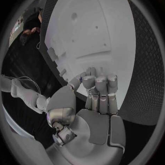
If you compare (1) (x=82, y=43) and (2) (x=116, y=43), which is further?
(1) (x=82, y=43)

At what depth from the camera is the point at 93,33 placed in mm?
75

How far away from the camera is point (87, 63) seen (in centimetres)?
13.3

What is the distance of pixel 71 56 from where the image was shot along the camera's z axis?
16.0cm

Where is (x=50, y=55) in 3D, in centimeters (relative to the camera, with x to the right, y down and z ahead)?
(-15.8, -10.7, 19.2)

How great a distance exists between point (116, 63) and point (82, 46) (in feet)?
0.287

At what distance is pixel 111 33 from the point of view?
0.196ft

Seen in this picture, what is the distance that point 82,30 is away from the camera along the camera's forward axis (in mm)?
81

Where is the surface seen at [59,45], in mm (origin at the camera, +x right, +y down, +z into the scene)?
(-84, -107, 145)

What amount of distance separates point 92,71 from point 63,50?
0.417ft

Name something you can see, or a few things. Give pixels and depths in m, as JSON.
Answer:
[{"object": "board", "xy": [101, 37], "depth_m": 0.071}]

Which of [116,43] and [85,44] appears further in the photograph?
[85,44]

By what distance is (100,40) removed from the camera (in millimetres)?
76

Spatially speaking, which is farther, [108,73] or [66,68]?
[66,68]

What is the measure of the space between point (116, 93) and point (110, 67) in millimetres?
96

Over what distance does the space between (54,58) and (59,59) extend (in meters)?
0.026

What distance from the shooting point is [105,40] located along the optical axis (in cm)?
7.1

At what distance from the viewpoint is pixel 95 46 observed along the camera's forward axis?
0.090m
